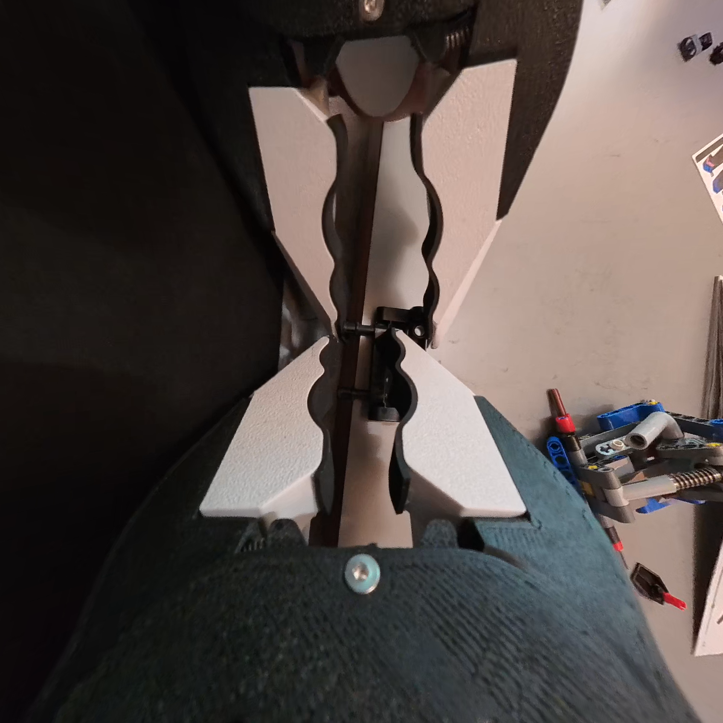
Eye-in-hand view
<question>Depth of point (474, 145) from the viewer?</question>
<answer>about 9.0 cm</answer>
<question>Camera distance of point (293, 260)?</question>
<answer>about 11.8 cm</answer>
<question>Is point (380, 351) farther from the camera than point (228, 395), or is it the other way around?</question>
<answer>point (380, 351)</answer>
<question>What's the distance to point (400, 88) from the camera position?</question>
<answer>about 10.1 cm</answer>
